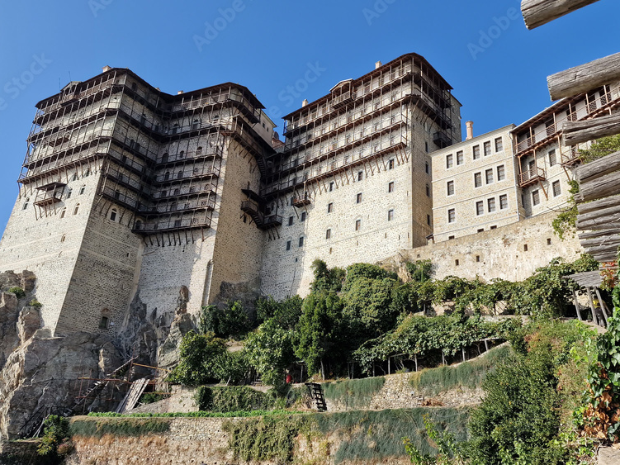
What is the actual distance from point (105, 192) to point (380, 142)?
2143 cm

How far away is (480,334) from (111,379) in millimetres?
24245

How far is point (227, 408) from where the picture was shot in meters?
26.6

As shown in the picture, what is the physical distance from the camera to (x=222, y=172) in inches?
1730

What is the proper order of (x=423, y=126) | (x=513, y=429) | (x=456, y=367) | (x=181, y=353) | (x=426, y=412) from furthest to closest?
(x=423, y=126) > (x=181, y=353) > (x=456, y=367) > (x=426, y=412) > (x=513, y=429)

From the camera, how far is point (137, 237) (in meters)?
44.3

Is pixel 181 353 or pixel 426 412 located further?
pixel 181 353

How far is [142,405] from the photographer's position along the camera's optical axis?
3087 centimetres

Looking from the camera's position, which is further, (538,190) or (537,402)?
(538,190)

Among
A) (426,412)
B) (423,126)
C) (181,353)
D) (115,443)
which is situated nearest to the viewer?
(426,412)

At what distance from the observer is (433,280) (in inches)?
1236

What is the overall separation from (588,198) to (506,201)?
2839cm

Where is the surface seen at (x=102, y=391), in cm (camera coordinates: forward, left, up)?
(3475, 1295, -992)

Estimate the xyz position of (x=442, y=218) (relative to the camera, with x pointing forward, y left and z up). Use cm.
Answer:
(3717, -900, 96)

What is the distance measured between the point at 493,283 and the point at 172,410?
1775 cm

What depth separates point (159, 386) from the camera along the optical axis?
109ft

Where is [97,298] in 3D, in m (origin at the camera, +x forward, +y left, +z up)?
(40.17, 15.33, -4.77)

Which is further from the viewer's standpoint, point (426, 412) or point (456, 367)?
point (456, 367)

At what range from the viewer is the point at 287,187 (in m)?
45.5

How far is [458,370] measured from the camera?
18258 mm

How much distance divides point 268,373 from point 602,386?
19.5 m

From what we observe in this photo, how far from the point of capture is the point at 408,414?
52.5 ft

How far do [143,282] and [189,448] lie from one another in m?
22.3
